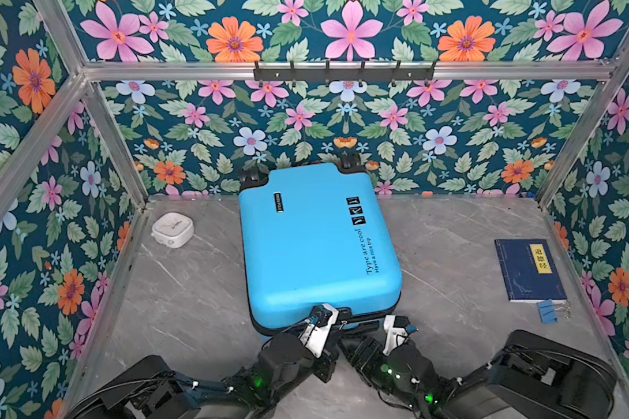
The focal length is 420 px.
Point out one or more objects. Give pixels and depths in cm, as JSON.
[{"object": "dark blue book", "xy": [529, 268], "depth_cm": 106.0}, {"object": "white round device", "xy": [171, 229], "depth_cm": 110.1}, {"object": "black coat hook rail", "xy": [328, 74], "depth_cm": 93.2}]
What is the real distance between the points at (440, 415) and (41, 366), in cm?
77.8
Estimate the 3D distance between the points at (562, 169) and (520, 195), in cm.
13.4
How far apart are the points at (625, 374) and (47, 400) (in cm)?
124.4
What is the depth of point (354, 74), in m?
0.94
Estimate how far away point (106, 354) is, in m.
0.93
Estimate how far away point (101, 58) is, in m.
0.94
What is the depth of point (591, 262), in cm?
106.8
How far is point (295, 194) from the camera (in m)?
0.93
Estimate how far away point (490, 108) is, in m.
1.04
